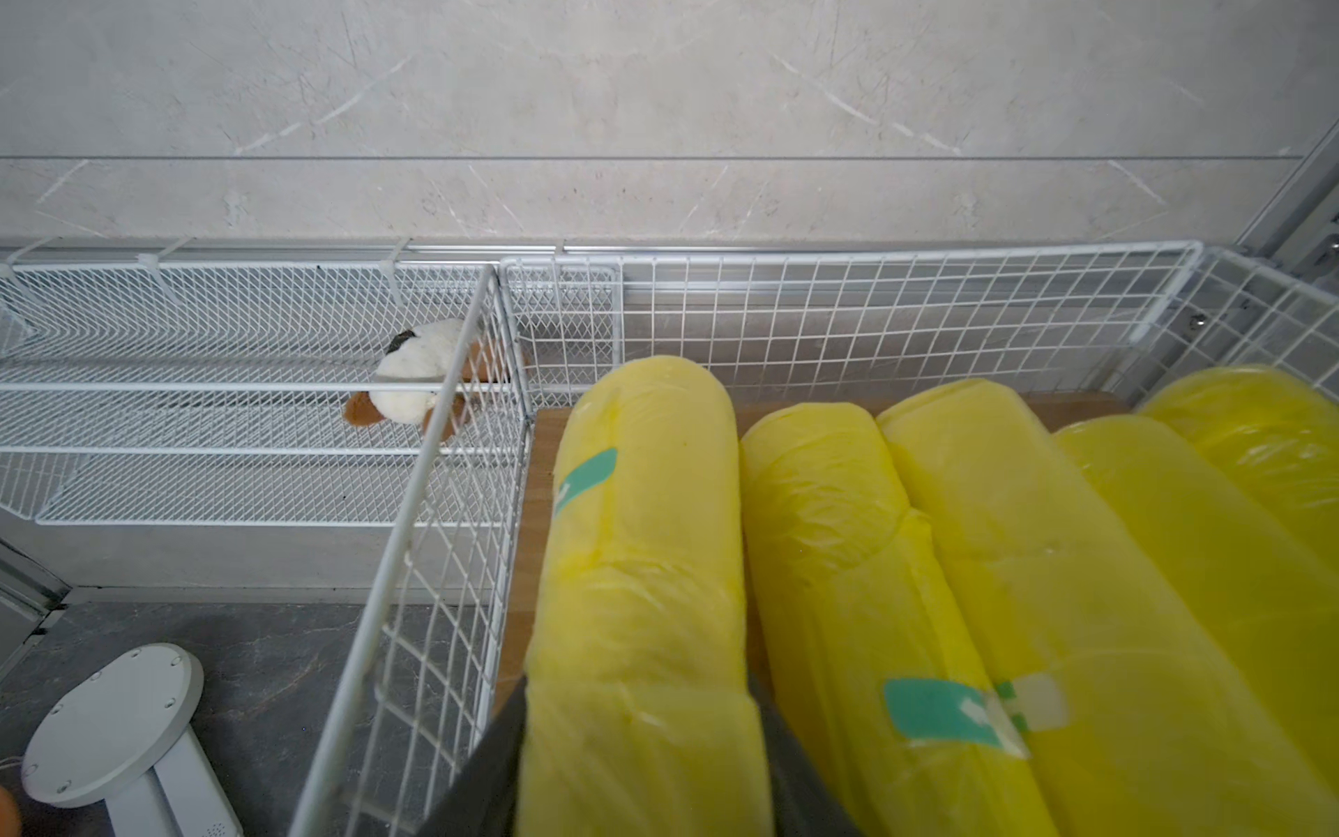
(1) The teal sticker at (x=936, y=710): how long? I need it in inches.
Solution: 0.8 inches
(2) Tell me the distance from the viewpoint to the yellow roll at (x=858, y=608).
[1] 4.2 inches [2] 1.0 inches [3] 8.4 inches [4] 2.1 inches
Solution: [1]
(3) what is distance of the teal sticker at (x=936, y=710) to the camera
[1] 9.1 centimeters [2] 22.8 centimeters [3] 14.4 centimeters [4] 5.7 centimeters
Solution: [1]
